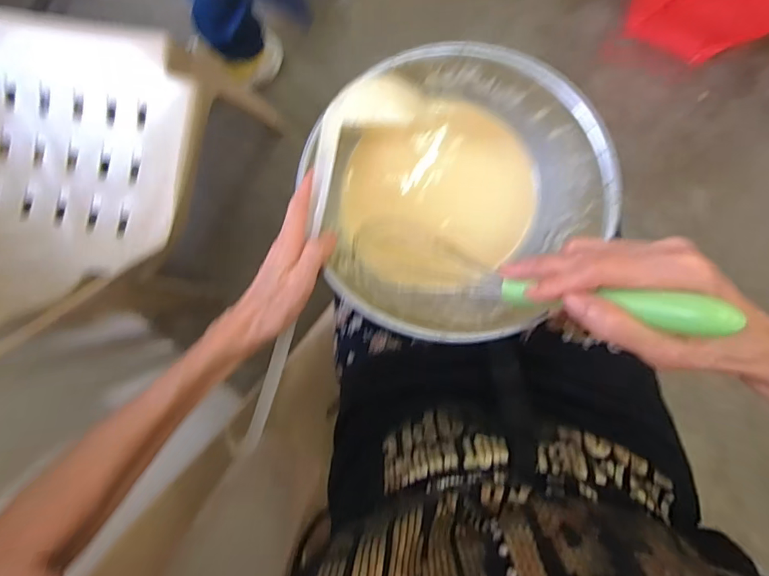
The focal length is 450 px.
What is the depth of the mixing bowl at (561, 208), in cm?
39.6
